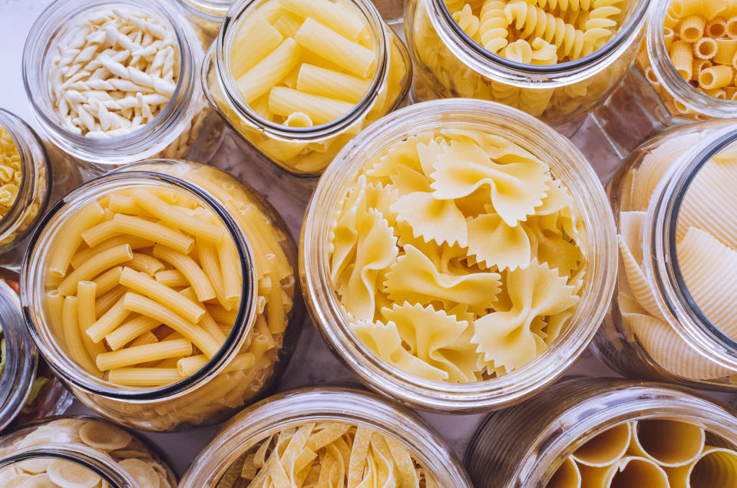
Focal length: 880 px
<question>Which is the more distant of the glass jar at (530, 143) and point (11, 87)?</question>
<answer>point (11, 87)</answer>
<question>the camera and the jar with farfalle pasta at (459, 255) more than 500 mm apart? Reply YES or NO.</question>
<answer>NO</answer>
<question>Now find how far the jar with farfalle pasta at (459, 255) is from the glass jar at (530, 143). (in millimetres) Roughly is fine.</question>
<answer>48 mm</answer>
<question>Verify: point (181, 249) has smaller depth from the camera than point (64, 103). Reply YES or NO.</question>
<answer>YES</answer>
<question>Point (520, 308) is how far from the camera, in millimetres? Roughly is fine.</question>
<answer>309 mm</answer>
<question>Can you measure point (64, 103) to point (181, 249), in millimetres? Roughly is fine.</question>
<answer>98 mm</answer>
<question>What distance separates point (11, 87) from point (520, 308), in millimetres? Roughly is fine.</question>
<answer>265 mm</answer>
